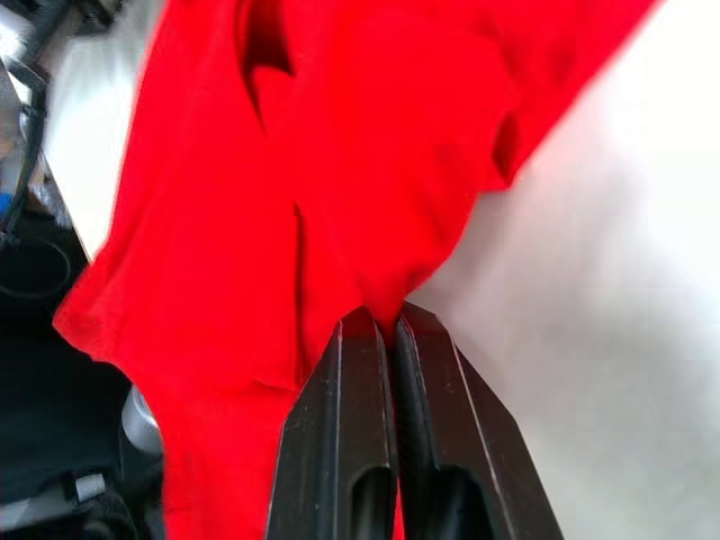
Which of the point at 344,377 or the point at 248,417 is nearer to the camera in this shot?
the point at 344,377

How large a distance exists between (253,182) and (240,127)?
0.057ft

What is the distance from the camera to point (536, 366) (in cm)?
9.5

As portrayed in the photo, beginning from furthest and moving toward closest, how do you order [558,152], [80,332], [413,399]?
[80,332]
[558,152]
[413,399]

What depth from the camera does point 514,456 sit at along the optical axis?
0.06m

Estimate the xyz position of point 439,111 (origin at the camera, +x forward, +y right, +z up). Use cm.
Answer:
(8.6, 1.5, 3.0)

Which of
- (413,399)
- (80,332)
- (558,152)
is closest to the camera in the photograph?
(413,399)

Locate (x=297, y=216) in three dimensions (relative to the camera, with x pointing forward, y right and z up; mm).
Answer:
(114, -16, 13)

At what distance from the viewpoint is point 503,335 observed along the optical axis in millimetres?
99

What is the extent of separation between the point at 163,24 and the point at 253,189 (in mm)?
82

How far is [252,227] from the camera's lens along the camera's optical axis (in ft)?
0.40

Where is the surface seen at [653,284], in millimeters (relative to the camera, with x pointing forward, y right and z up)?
(84, 57, -3)

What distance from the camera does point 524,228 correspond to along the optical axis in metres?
0.10

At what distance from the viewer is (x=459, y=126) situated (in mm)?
85

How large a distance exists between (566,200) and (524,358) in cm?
3.5

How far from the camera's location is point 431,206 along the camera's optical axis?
8.5cm

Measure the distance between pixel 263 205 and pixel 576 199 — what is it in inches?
3.05

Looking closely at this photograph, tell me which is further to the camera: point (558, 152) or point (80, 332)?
point (80, 332)

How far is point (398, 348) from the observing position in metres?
0.08

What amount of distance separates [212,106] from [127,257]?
72 millimetres

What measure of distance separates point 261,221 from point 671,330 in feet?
0.32

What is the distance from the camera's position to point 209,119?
0.438ft
